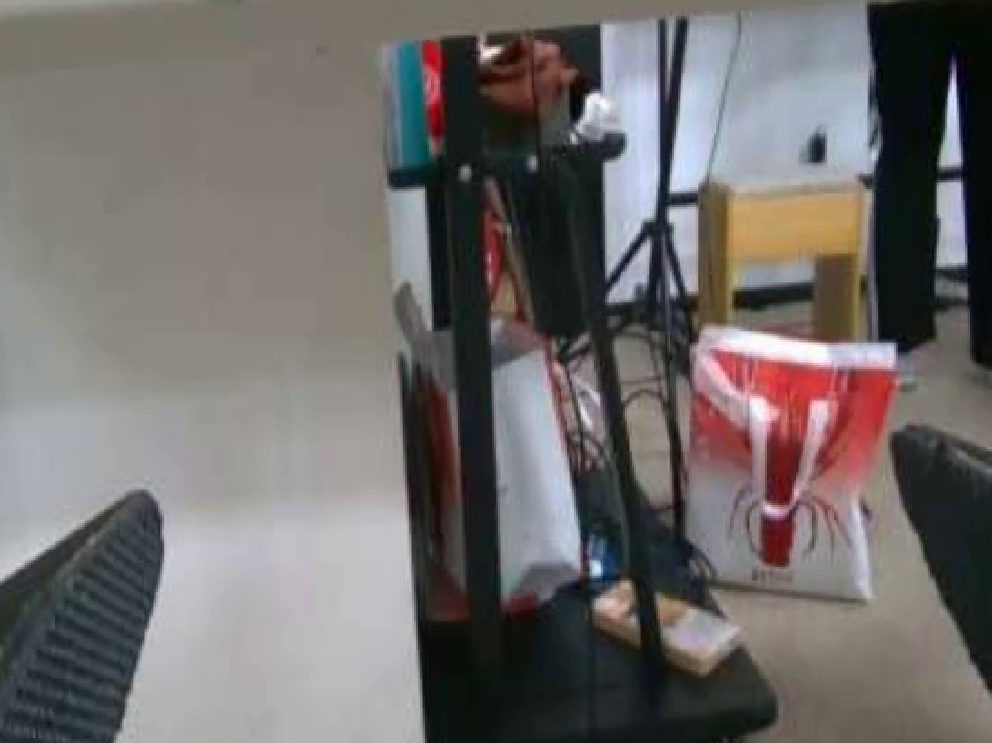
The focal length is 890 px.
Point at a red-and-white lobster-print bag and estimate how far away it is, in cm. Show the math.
Location: (789, 418)
Edges: (690, 454), (869, 471)
Apparent span = sqrt((869 - 690)**2 + (471 - 454)**2) = 180 px
Actual span ~ 26.5 cm
Distance from the camera = focal length * actual span / apparent span = 890 * 26.5 / 180 = 131.0 cm
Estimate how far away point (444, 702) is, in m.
1.111
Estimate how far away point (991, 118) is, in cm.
211.7
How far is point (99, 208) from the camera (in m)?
0.806
